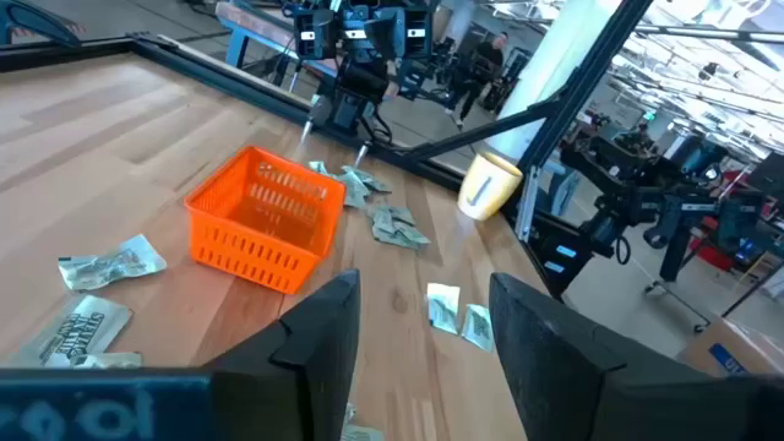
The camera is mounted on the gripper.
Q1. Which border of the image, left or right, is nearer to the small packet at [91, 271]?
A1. left

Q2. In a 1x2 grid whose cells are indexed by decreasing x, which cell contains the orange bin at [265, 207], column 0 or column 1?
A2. column 1

